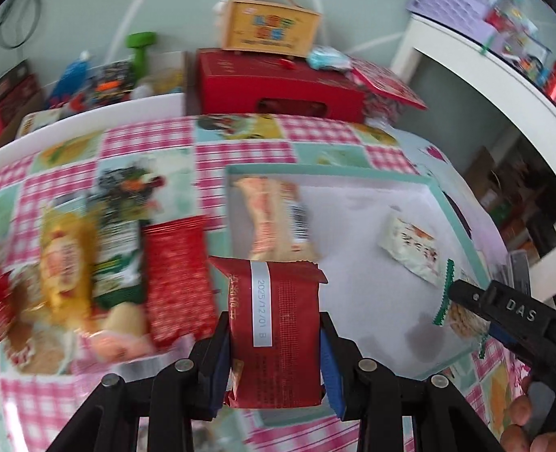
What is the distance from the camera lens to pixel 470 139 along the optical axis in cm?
106.5

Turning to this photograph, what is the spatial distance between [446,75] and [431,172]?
724 millimetres

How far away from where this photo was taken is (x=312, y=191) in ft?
0.94

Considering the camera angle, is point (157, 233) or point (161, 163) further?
point (161, 163)

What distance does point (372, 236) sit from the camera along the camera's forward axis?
26.4cm

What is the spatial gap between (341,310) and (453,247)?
209 millimetres

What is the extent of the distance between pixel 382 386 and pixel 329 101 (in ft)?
1.68

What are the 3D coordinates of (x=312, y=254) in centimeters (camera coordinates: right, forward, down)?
(2.9, 20.7, 2.4)

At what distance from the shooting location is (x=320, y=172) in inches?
11.10

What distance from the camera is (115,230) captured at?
0.611 ft

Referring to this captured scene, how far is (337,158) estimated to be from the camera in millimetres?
337

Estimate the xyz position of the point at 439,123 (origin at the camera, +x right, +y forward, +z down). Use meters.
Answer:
(0.754, 0.919, -0.507)

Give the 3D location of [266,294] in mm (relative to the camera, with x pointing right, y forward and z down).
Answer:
(-5, 105, 30)

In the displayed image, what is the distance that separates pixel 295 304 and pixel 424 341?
0.19 metres

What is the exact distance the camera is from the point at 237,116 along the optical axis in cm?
34.2

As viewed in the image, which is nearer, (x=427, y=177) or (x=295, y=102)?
(x=427, y=177)

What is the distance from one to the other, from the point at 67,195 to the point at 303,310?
9.99 inches

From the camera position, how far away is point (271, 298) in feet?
0.34

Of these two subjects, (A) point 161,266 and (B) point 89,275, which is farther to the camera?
(A) point 161,266

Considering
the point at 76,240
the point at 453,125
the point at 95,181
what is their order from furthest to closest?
the point at 453,125, the point at 95,181, the point at 76,240

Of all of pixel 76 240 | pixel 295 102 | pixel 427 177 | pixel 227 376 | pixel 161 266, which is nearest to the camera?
pixel 227 376

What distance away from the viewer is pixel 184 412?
53 mm

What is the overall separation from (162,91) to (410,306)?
536 millimetres
